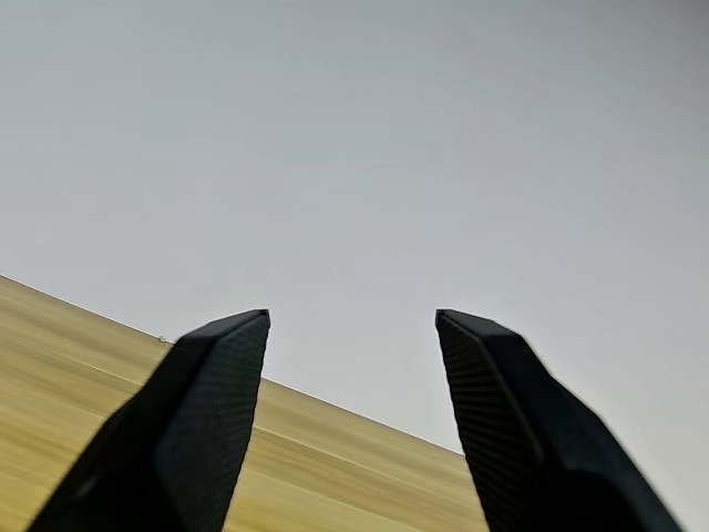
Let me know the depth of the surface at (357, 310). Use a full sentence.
Seen from the camera, the surface at (357, 310) lies at a depth of 71.7 centimetres.
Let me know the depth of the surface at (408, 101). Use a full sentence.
Seen from the camera, the surface at (408, 101) lies at a depth of 68.6 centimetres.
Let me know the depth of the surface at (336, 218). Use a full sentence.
Seen from the camera, the surface at (336, 218) lies at a depth of 69.8 centimetres.
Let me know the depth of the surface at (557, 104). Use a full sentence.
Seen from the camera, the surface at (557, 104) lies at a depth of 69.8 centimetres.
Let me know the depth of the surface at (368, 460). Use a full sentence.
Seen from the camera, the surface at (368, 460) lies at a depth of 57.5 centimetres.
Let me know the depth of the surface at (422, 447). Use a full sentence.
Seen from the camera, the surface at (422, 447) lies at a depth of 71.0 centimetres.
